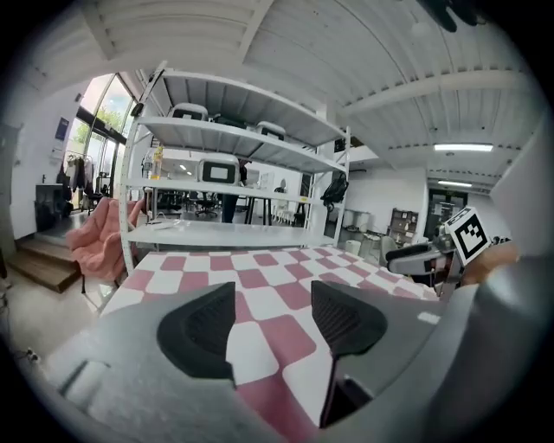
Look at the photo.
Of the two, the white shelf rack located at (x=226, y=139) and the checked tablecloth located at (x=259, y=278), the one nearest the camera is the checked tablecloth.
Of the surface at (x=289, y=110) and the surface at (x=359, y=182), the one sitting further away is the surface at (x=359, y=182).
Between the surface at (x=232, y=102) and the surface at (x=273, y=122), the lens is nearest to the surface at (x=232, y=102).
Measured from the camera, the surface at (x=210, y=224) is 1290 millimetres away.
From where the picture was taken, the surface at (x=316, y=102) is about 1700 millimetres away.
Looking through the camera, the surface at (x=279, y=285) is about 307 millimetres away.
